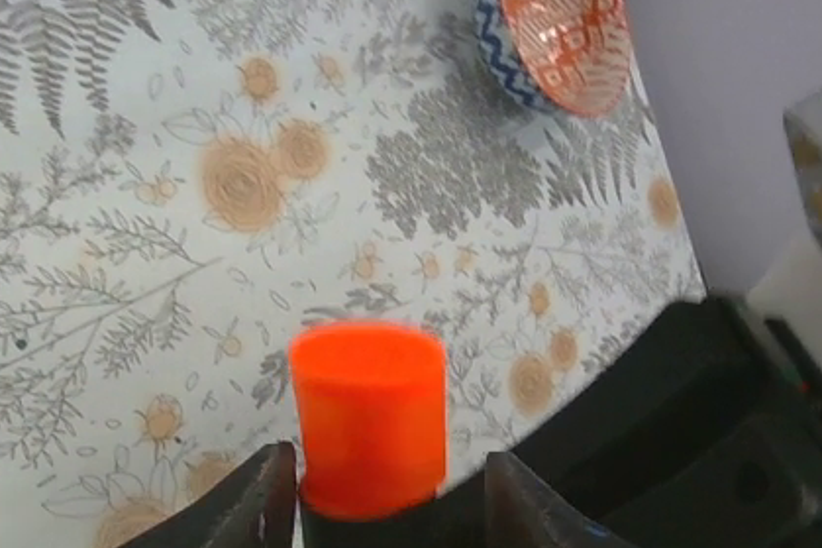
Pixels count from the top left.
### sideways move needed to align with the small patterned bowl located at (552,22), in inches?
3.9 inches right

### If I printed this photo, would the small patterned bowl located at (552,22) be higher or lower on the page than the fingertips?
higher

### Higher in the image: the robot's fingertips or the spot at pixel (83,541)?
the robot's fingertips

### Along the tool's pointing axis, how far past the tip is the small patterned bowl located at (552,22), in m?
approximately 0.407 meters

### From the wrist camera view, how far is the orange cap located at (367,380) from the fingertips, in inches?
approximately 1.1 inches

